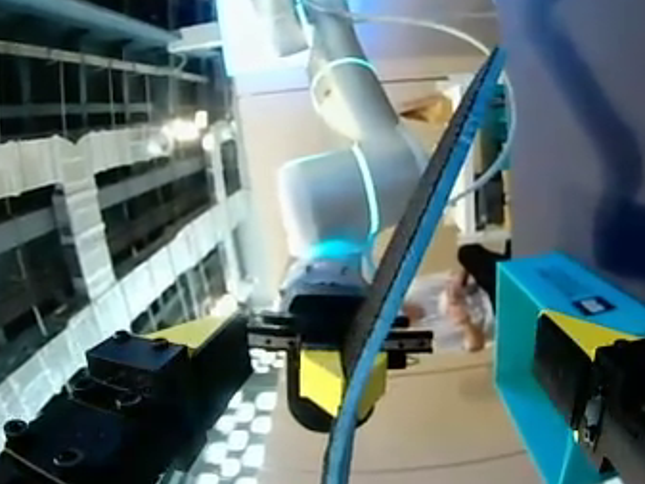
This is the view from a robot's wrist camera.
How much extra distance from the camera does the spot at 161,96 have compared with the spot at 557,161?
5.36 m
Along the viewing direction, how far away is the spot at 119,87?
5.12 m
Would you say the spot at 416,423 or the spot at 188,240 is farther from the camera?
The spot at 188,240
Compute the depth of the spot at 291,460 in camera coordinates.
2.07 m
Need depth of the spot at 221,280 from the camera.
7.48 m
